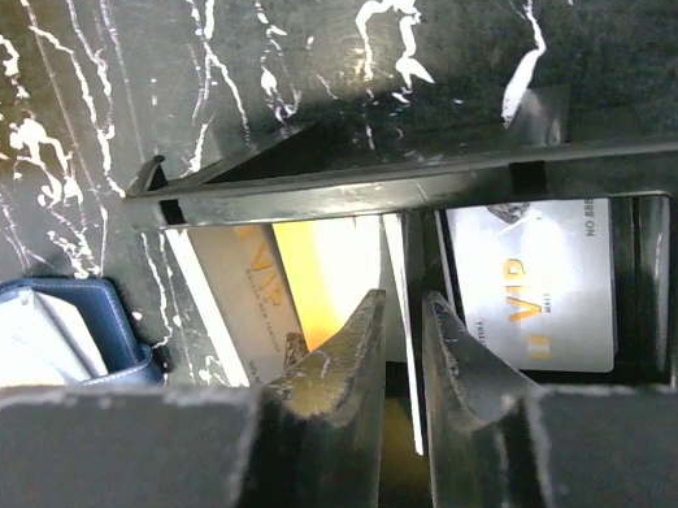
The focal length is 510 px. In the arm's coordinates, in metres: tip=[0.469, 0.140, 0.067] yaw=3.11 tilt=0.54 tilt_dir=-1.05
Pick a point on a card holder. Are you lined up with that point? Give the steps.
Card holder: at (127, 359)
Going straight down, the gripper lands at: (449, 233)
Gap right in the image ≈ -0.179 m
Gap up in the image ≈ -0.097 m
Image right, in the arm's axes = (cos(yaw), sin(yaw)) = (cos(3.11), sin(3.11)) = (-1.000, 0.032)
Image up, in the arm's axes = (-sin(yaw), cos(yaw)) = (-0.032, -1.000)
Move = gap right × image right + gap up × image up = -0.179 × (-1.000, 0.032) + (-0.097) × (-0.032, -1.000) = (0.182, 0.091) m
New position = tip + move = (0.469, 0.140) + (0.182, 0.091) = (0.651, 0.231) m
Distance to move = √(0.182² + 0.091²) = 0.203 m
Lined up (within 0.02 m)? 0.203 ≥ 0.02, so no
